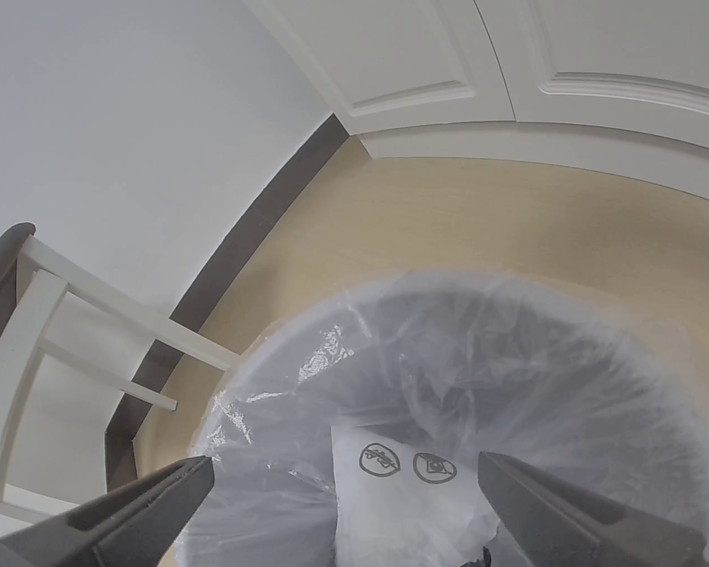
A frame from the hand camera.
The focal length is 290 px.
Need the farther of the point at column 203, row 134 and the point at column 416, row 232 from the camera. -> The farther one is the point at column 203, row 134.
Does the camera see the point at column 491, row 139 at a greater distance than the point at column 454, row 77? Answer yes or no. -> yes
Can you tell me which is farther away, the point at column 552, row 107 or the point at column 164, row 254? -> Farther: the point at column 164, row 254
